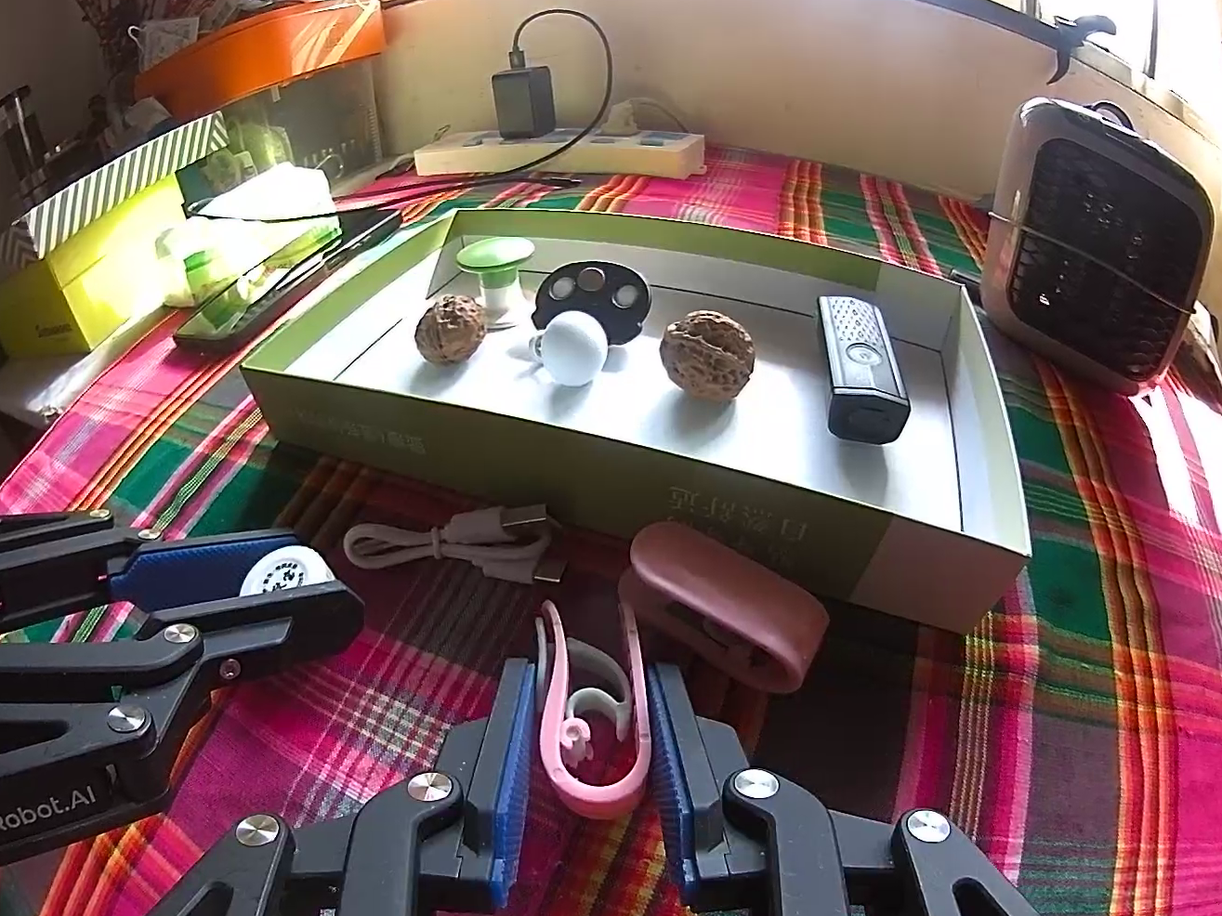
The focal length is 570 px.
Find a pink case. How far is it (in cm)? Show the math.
Position in the image: (751, 621)
Edges: (630, 556), (812, 657)
Apparent size = √((812 − 630)² + (657 − 556)²) = 208 px
Physical size ≈ 4.5 cm
Depth = focal length × physical size / apparent size = 570 × 4.5 / 208 = 12.3 cm
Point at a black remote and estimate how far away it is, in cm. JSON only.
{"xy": [869, 398], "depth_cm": 15.6}
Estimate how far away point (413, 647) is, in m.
0.140
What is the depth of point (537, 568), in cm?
14.6
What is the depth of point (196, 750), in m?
0.120
